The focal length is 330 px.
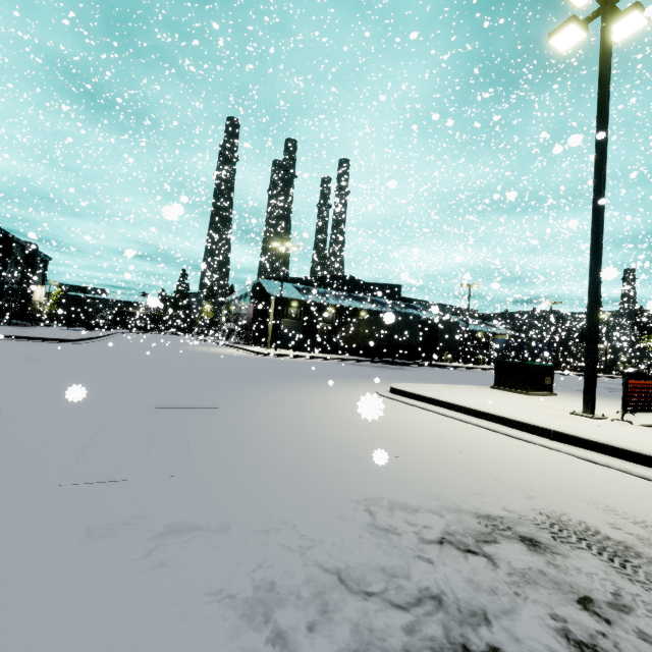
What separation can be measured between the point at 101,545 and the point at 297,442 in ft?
8.56

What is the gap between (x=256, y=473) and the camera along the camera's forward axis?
11.0 ft

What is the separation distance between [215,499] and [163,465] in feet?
3.20

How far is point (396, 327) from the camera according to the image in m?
27.5

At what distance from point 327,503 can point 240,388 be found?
20.4 feet

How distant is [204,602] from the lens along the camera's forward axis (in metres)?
1.67

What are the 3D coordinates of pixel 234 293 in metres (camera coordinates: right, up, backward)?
(-14.89, 5.24, -53.25)

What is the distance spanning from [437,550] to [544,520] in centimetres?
129

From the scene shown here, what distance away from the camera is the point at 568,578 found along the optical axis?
2.13 m

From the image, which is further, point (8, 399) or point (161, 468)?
point (8, 399)

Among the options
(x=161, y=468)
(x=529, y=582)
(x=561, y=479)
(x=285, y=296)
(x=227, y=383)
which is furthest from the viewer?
(x=285, y=296)

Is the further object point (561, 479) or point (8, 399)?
point (8, 399)

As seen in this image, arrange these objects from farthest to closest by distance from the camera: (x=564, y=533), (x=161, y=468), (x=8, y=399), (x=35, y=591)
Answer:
(x=8, y=399), (x=161, y=468), (x=564, y=533), (x=35, y=591)

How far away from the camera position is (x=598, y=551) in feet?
8.15

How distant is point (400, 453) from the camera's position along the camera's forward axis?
4.36 meters

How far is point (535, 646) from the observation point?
160 cm

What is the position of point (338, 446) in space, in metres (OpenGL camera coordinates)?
(0.17, -1.64, -4.43)

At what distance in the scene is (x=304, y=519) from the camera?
2.56 meters

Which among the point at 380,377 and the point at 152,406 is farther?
the point at 380,377

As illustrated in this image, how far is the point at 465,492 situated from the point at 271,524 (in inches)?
79.5

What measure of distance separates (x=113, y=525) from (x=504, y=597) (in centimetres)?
256

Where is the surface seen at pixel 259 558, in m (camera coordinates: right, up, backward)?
(-0.42, -1.47, -2.06)

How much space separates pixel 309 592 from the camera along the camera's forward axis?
1.82 metres
